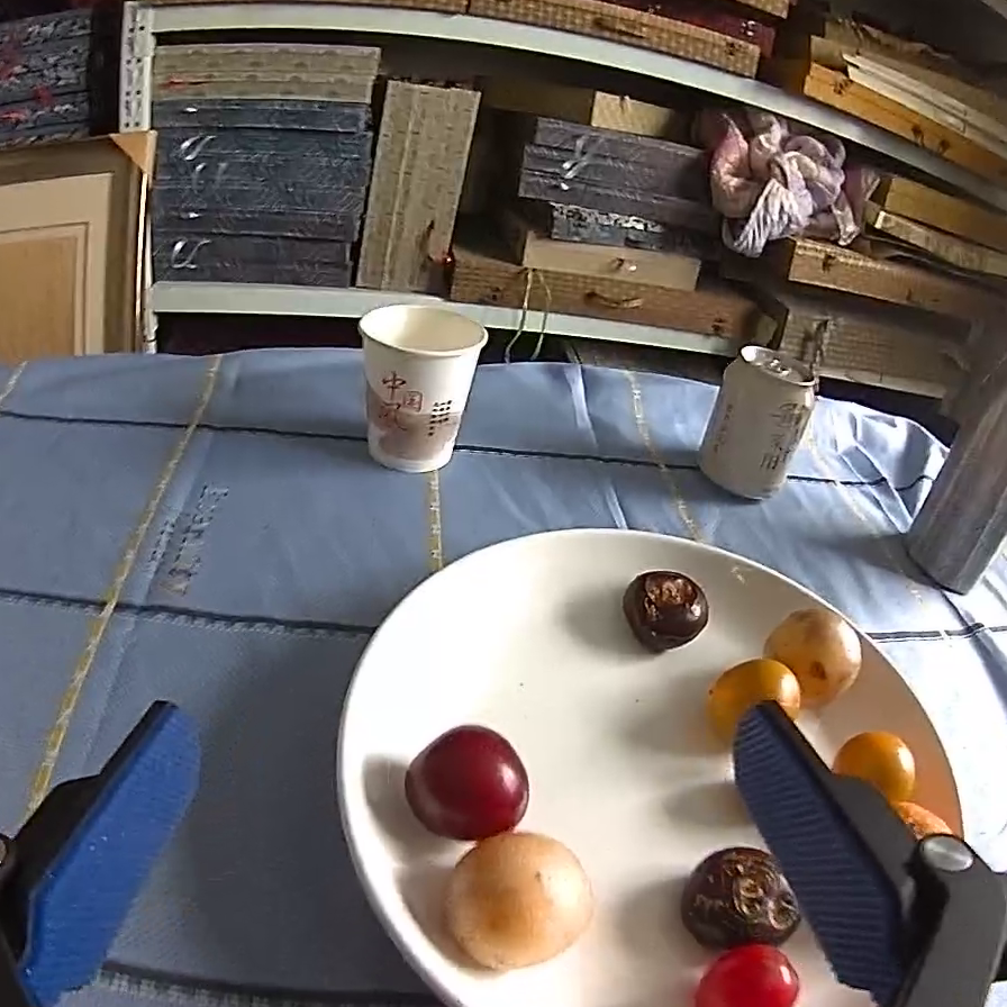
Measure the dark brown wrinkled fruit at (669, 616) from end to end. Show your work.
Real size ≈ 3.8 cm
Edge pixels: (647, 572), (683, 644)
Size in the image = √((683 - 647)² + (644 - 572)²) = 80 px
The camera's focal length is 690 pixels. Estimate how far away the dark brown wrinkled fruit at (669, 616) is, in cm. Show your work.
Distance from the camera = focal length · real size / size in the image = 690 · 3.8 / 80 = 32.8 cm
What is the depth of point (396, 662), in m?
0.25
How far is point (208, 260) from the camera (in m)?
1.14
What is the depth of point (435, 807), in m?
0.21
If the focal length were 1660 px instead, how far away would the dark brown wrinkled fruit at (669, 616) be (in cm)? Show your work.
Distance from the camera = focal length · real size / size in the image = 1660 · 3.8 / 80 = 78.8 cm
